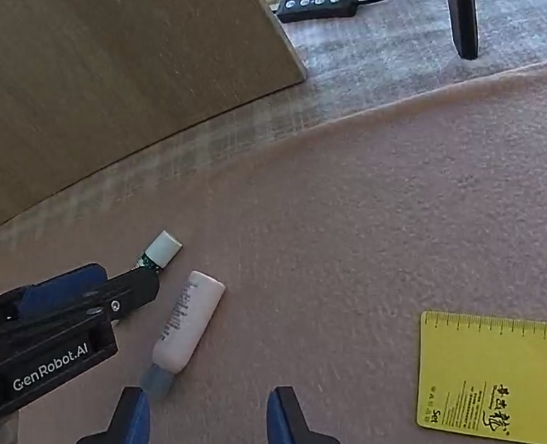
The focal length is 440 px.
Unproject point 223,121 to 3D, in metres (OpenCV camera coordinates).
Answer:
(-0.035, -0.075, 0.317)

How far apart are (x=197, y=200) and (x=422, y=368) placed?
17.8cm

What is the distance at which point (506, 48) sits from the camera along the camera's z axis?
0.765 feet

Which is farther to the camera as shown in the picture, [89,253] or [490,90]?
[89,253]

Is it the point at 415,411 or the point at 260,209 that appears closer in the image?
the point at 415,411

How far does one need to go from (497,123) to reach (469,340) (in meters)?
0.118

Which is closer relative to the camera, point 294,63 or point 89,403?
point 89,403

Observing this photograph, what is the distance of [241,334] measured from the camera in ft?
0.724

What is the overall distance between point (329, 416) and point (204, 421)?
6.8 centimetres

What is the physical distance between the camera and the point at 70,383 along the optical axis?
0.261 m

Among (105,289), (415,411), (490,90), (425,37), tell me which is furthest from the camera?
(425,37)

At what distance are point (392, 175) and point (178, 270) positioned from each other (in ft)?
0.457

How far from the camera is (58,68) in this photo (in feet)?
0.936

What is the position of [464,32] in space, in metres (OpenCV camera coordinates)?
(0.121, -0.120, 0.235)

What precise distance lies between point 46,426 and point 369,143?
0.284 meters

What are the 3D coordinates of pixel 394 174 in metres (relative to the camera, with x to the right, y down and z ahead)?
(0.064, -0.026, 0.225)

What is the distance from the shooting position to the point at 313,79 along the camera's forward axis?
0.965 ft

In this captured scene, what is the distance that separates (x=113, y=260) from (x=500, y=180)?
255 millimetres

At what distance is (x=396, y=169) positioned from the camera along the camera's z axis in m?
0.227

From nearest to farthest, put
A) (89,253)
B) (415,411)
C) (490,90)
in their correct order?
(415,411) → (490,90) → (89,253)

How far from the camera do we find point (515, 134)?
203mm

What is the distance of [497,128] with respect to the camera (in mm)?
209

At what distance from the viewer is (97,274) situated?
0.234m
